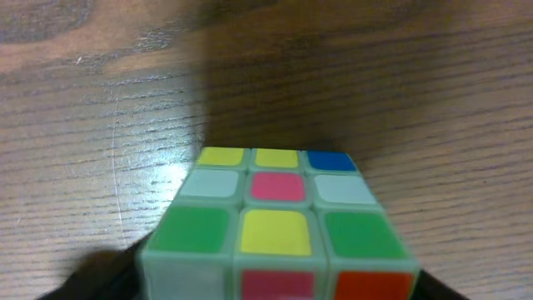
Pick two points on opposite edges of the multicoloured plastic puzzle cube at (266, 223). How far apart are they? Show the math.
True size ≈ 5.8 cm
Edges: (159, 223), (390, 223)
Size in the image = 390 - 159 = 231 px
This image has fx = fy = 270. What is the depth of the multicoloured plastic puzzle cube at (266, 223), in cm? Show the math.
Depth = focal length * true size / size in the image = 270 * 5.8 / 231 = 6.8 cm
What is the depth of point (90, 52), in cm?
9.1
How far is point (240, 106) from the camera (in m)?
0.097
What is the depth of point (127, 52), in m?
0.091
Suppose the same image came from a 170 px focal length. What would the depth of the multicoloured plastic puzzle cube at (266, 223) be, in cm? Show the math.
Depth = focal length * true size / size in the image = 170 * 5.8 / 231 = 4.3 cm
